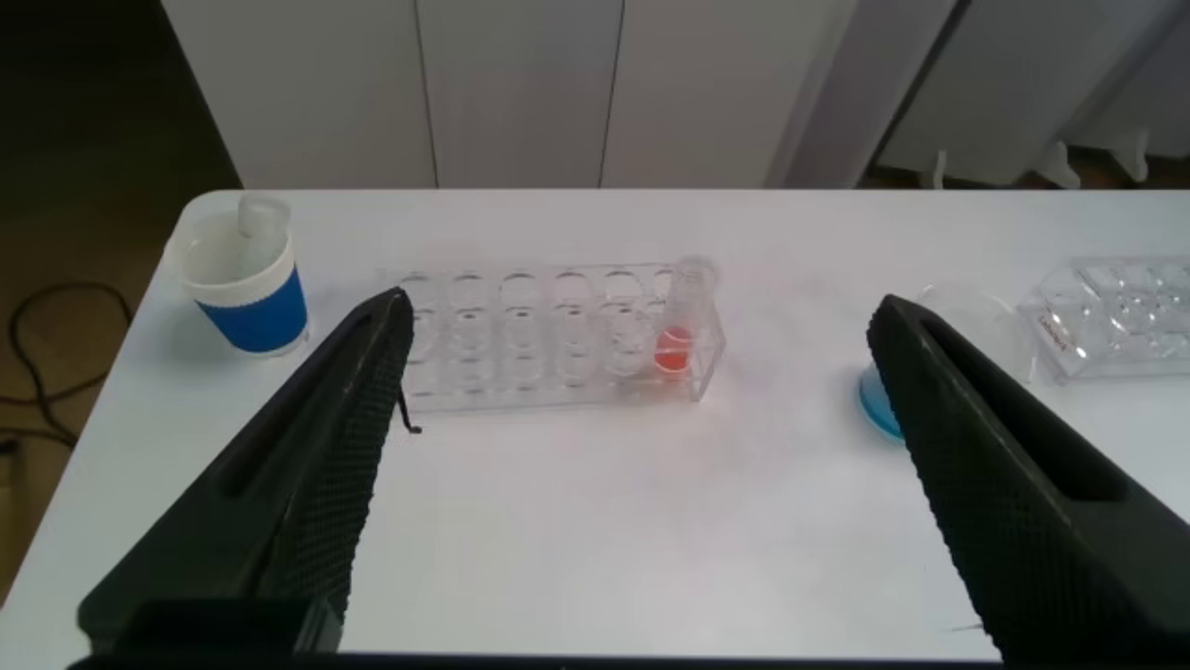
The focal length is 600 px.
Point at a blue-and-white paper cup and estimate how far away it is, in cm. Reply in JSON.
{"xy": [229, 250], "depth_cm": 40.5}
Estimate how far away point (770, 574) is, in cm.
38.5
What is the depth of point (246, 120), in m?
1.150
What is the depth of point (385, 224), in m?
0.547
